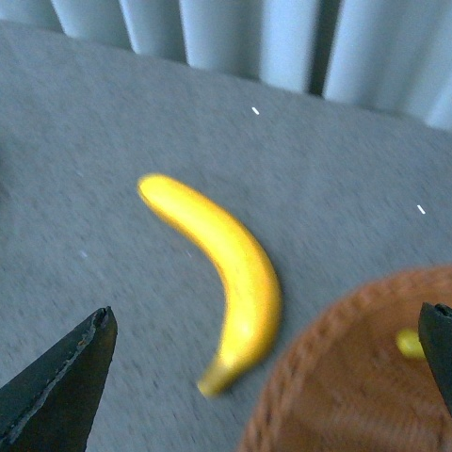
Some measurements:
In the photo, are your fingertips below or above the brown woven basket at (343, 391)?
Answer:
above
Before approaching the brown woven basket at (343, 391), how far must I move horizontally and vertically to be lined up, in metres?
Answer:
right by 0.067, down by 0.139
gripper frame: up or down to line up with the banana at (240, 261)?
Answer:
down
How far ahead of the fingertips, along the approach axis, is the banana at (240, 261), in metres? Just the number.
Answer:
0.142
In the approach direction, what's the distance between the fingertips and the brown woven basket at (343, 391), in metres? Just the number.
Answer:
0.080
